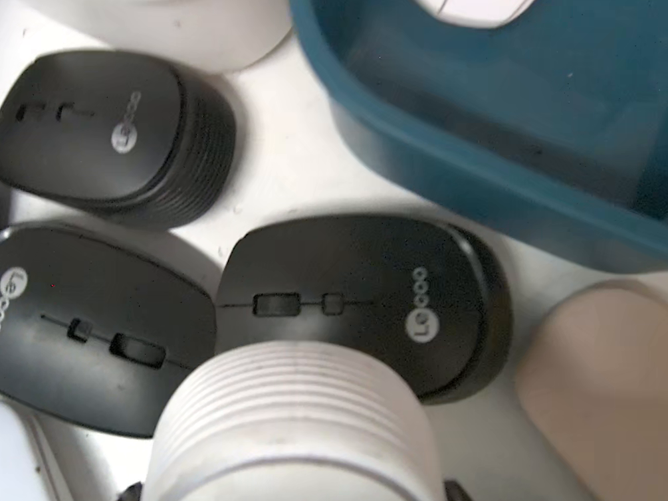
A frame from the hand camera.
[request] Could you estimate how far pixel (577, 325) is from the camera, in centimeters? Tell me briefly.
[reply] The range from the camera to pixel (577, 325) is 15.2 centimeters.
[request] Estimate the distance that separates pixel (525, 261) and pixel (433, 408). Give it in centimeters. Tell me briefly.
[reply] From pixel (525, 261) to pixel (433, 408) it is 5.9 centimeters.
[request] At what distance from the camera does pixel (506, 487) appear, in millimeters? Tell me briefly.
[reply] In this image, the depth of pixel (506, 487) is roughly 156 millimeters.
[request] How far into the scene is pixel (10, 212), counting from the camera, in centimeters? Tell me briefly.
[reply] The depth of pixel (10, 212) is 17.4 centimeters.
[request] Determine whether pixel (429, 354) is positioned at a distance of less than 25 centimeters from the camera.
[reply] yes
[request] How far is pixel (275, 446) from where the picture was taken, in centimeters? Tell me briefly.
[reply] In camera coordinates, pixel (275, 446) has a depth of 7.0 centimeters.
